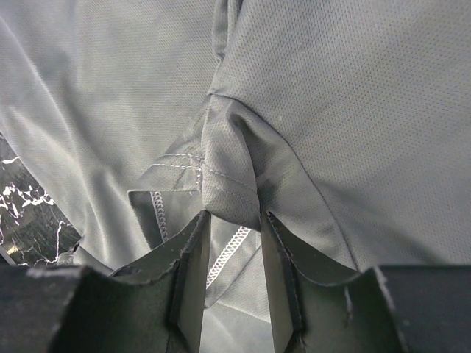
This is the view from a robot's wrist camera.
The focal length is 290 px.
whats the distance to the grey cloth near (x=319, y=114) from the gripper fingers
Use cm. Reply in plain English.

About 6.6 cm.

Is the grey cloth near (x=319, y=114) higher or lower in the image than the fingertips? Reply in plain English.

In the image, the grey cloth near (x=319, y=114) appears higher than the fingertips.

